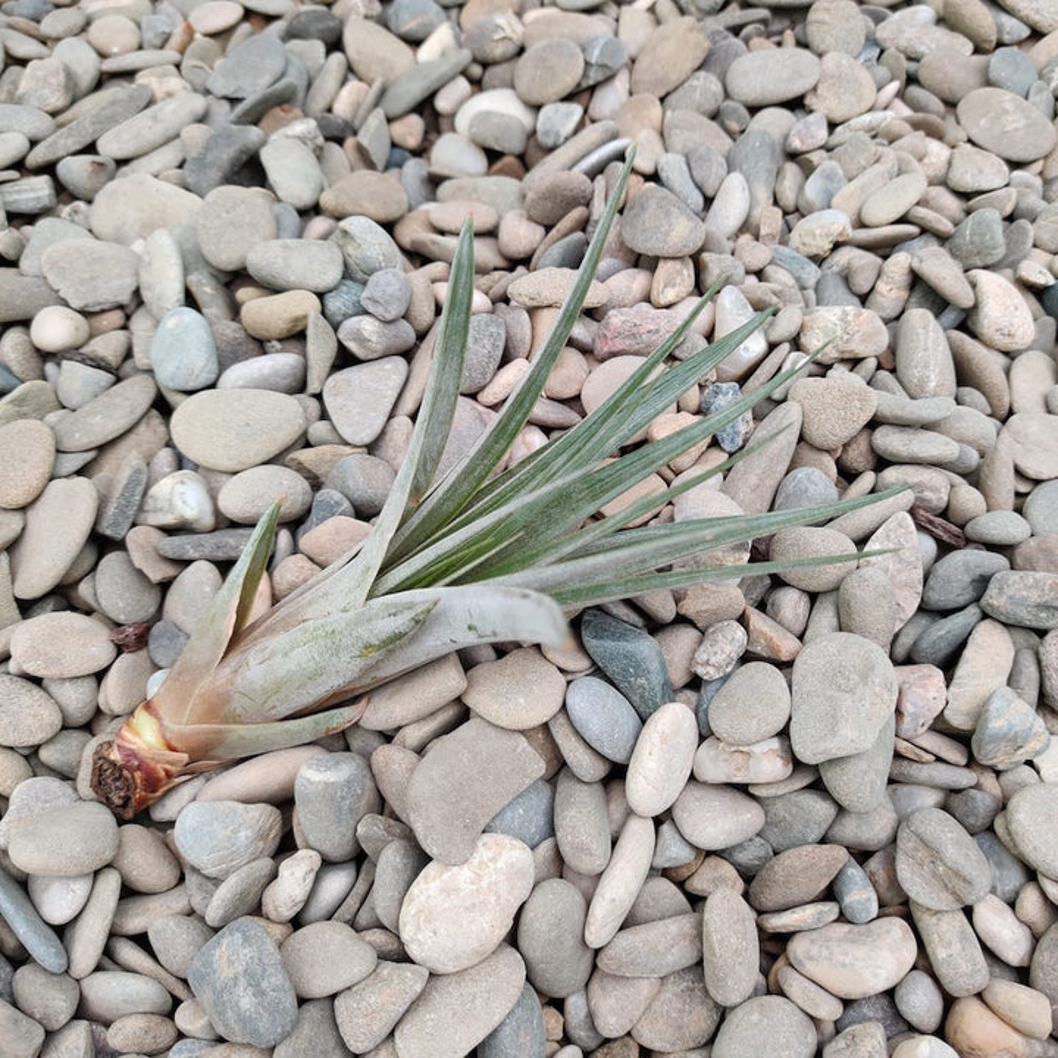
Q: How far does the camera sit from the bulbous plant base at (135, 766) in meters? Answer in a sentence.
A: In camera coordinates, the bulbous plant base at (135, 766) has a depth of 0.481 meters.
Q: How far does the camera sit from the tan pebble at (466, 904) in meters? Answer in a sentence.
A: In camera coordinates, the tan pebble at (466, 904) has a depth of 0.463 meters.
Q: How far does the camera sit from the plant leaf at (513, 406) in meters? Answer in a sentence.
A: In camera coordinates, the plant leaf at (513, 406) has a depth of 0.487 meters.
Q: How far does the camera sit from the tillandsia fasciculata in meters? Answer in a sentence.
A: In camera coordinates, the tillandsia fasciculata has a depth of 0.457 meters.
